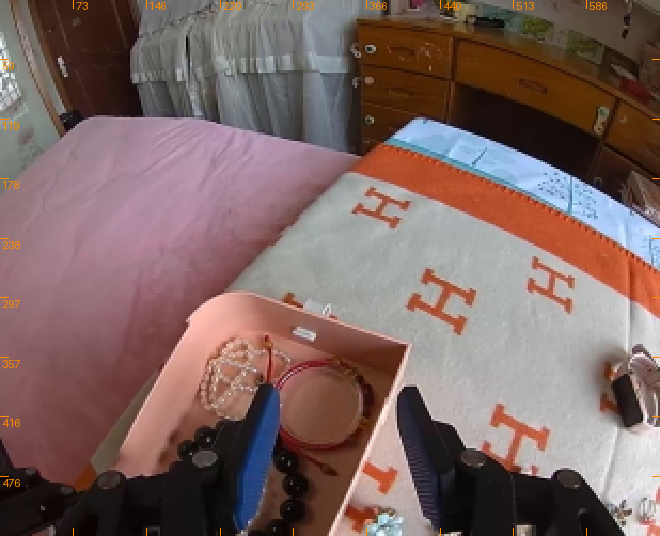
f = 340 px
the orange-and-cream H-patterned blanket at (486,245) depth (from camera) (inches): 10.9
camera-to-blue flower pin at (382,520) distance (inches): 5.4
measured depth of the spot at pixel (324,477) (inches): 6.5
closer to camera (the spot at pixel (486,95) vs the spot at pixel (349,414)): spot at pixel (349,414)
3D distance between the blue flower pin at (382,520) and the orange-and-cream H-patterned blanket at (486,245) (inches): 9.4
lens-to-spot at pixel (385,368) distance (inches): 7.5
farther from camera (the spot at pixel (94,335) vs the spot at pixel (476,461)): spot at pixel (94,335)
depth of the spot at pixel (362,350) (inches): 7.5
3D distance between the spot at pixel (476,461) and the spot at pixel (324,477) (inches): 5.0
